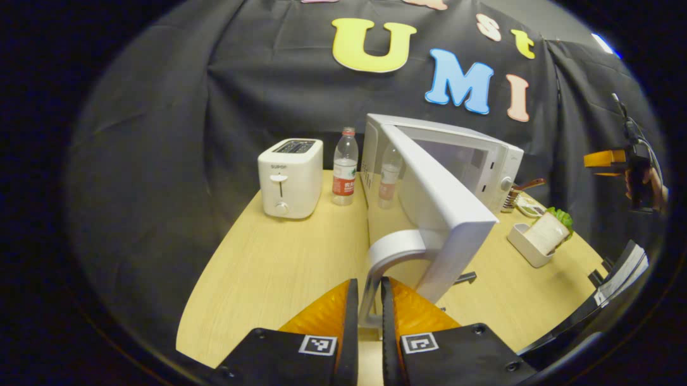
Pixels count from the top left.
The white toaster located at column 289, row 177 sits 44 centimetres from the camera.
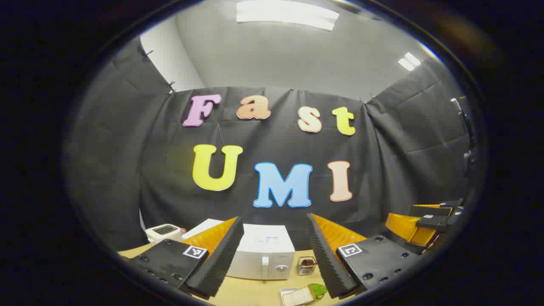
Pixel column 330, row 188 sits 81 centimetres from the camera.
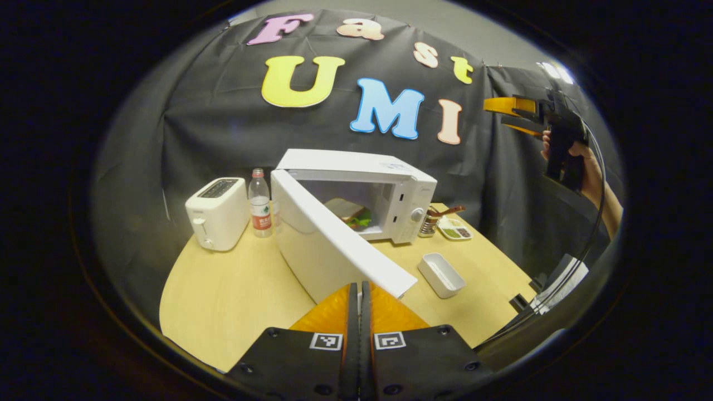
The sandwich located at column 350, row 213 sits 60 centimetres from the camera.
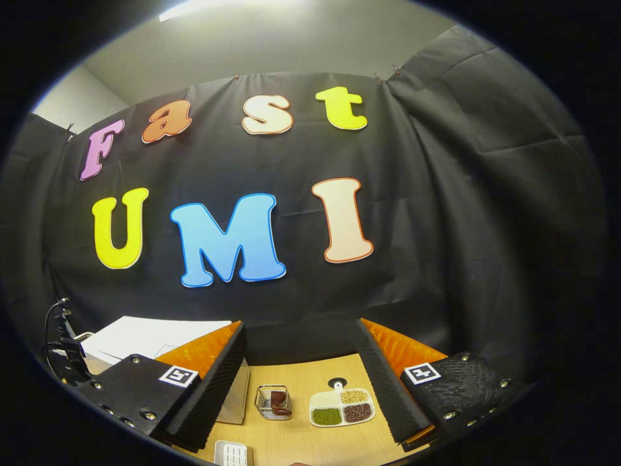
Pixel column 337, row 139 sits 69 centimetres from the camera.
